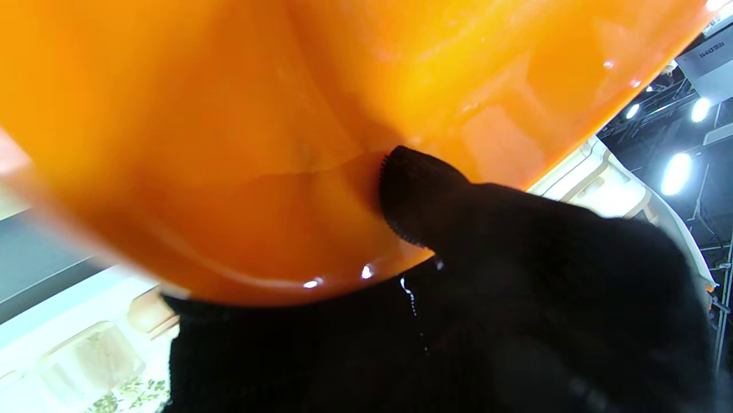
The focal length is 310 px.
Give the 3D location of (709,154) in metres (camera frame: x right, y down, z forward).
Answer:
(3.253, -0.473, 2.946)

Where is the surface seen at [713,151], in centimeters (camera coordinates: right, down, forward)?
(329.4, -50.6, 294.0)

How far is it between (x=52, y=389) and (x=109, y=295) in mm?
110

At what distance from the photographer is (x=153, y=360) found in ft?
1.34

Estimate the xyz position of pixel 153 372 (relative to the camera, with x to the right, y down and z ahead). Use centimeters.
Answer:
(-28.5, 22.0, 40.5)

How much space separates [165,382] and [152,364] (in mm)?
29

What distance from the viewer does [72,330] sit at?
37.4cm

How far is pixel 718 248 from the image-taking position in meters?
2.75

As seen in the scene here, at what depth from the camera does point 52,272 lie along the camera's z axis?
0.39m

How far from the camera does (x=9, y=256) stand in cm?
37.6

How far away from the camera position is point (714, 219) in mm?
2802

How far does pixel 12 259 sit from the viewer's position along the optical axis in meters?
0.38

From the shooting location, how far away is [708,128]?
117.63 inches

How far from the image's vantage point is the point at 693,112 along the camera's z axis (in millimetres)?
3022

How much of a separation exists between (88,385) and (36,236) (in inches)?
7.86

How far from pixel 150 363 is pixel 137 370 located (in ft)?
0.05
